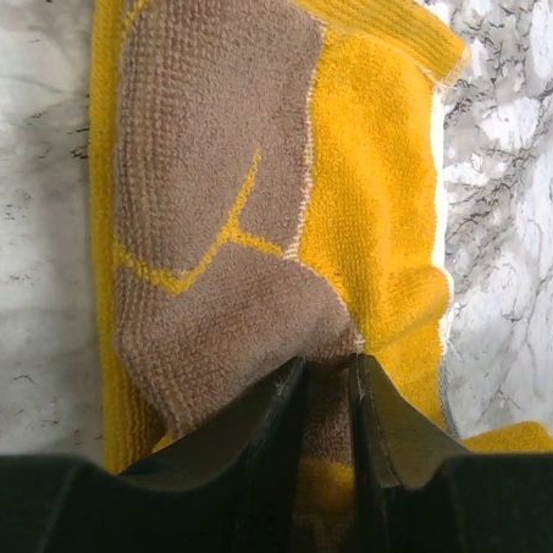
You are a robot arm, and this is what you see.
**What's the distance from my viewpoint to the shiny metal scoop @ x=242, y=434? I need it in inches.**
not visible

